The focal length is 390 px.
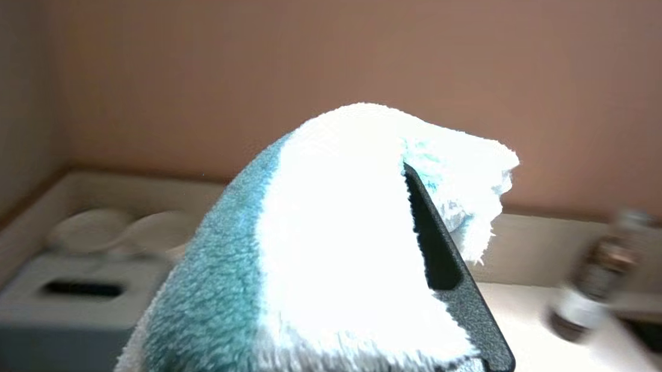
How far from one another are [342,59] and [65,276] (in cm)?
43.3

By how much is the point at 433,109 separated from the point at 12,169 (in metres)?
0.531

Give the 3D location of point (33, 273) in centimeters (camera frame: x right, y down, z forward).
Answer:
(-35.2, 10.3, 46.4)

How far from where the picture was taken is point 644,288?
73.2cm

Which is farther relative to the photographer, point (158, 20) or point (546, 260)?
point (546, 260)

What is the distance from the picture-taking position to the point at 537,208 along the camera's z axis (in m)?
0.655

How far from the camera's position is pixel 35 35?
46.0cm

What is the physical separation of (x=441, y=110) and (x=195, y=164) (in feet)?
1.206

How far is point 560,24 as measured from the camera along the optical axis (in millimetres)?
503

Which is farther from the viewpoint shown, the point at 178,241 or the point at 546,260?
the point at 546,260

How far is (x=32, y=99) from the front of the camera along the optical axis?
0.468 meters

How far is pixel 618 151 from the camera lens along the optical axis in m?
0.608

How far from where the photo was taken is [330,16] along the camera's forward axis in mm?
482

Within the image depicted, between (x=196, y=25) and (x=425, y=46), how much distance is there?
0.954ft

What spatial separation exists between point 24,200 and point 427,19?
0.546 metres

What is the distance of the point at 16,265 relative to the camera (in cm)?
45.3

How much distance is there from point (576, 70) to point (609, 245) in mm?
253

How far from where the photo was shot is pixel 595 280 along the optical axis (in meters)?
0.557

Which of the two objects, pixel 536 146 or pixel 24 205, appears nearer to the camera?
pixel 24 205

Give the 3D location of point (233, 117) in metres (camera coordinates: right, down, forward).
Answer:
(-0.136, -0.095, 0.543)

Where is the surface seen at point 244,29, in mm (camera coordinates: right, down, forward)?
(-108, -195, 483)
